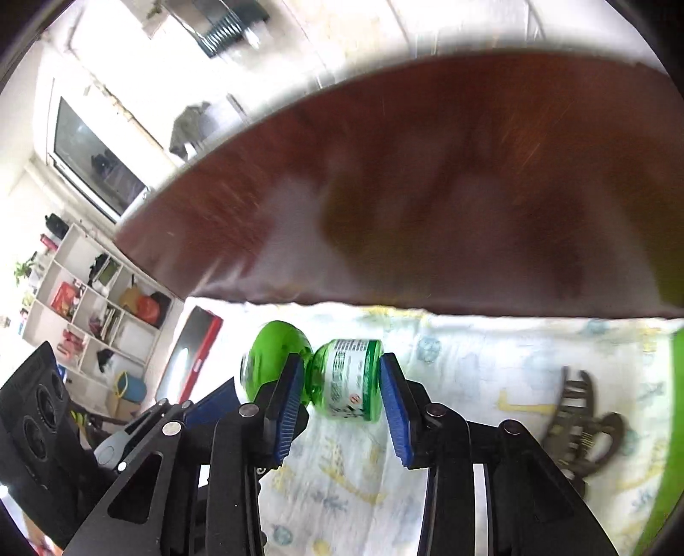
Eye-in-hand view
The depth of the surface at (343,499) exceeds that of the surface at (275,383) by 5 centimetres.
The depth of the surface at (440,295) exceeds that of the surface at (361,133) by 7 centimetres.
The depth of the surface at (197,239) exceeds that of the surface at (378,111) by 11 centimetres.
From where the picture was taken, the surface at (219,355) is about 28 centimetres away.
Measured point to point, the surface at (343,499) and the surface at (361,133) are 21 centimetres apart.
